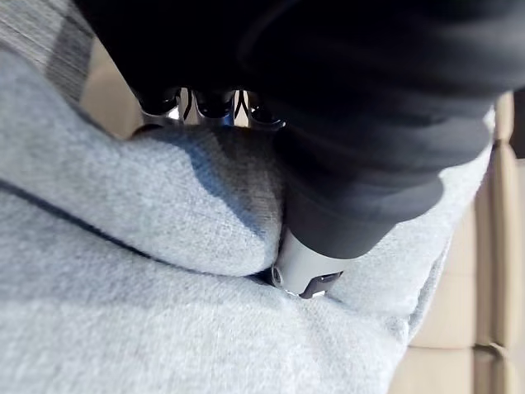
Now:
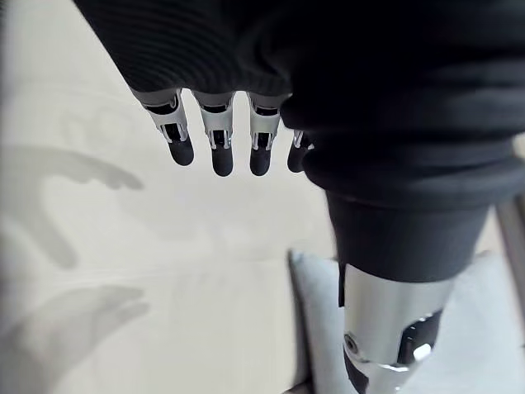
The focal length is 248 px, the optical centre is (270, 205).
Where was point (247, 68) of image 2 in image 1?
on the gripper
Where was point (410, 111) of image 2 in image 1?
on the gripper
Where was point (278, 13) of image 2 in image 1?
on the gripper
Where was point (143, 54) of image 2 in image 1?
on the gripper
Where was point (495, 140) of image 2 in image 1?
on the gripper
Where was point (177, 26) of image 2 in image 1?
on the gripper
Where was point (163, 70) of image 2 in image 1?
on the gripper
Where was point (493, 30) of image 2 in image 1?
on the gripper
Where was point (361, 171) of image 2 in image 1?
on the gripper
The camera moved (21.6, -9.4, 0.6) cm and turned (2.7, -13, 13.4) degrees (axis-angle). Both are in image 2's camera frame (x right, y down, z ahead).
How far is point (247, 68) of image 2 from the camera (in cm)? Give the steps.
In image 1: it moves with the camera, so can't triangulate
Estimated depth ~ 7.5 cm
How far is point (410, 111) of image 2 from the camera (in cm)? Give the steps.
In image 1: it moves with the camera, so can't triangulate
Estimated depth ~ 4.6 cm
